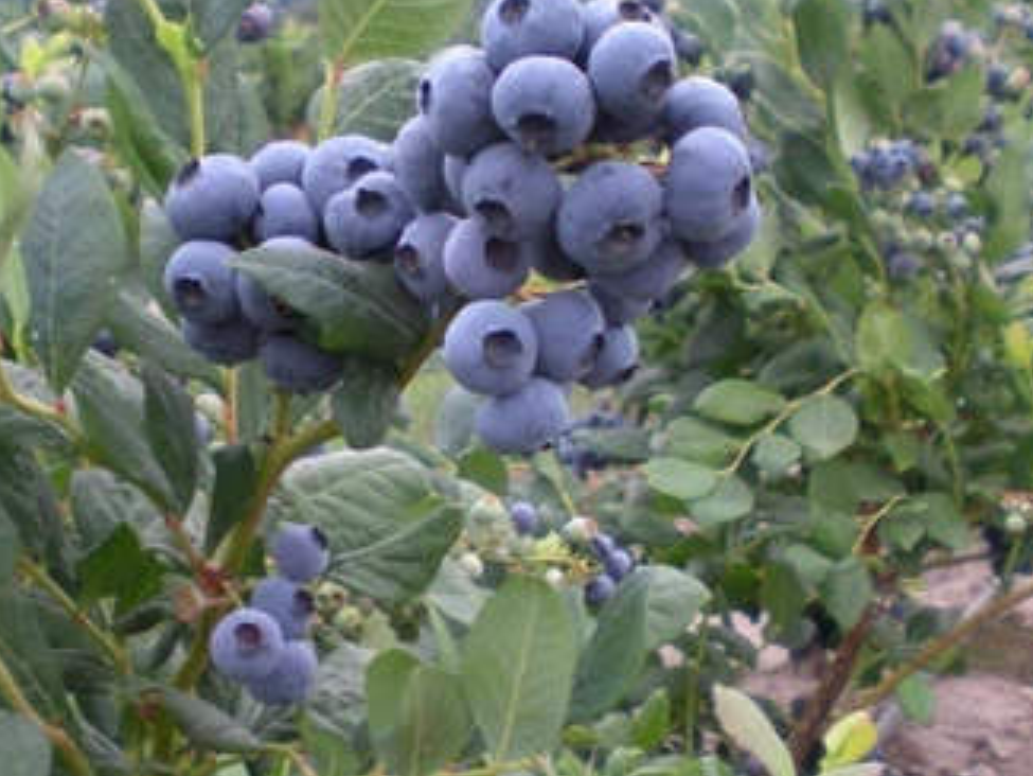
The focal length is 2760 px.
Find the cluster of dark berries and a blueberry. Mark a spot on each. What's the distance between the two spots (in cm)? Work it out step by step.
Cluster of dark berries: at (564, 195), depth ≈ 40.2 cm
Blueberry: at (707, 186), depth ≈ 39.7 cm
Gap in the image plane ≈ 2.1 cm
Depth gap = 40.2 − 39.7 = 0.5 cm
Total distance = √(gap in the image plane² + depth gap²) = √(2.1² + 0.5²) = 2.2 cm
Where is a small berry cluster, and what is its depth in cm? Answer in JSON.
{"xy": [274, 621], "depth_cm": 46.6}
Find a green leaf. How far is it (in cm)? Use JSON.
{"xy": [71, 265], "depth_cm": 45.9}
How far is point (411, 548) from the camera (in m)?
0.481
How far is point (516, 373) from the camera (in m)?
0.414
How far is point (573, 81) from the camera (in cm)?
39.1
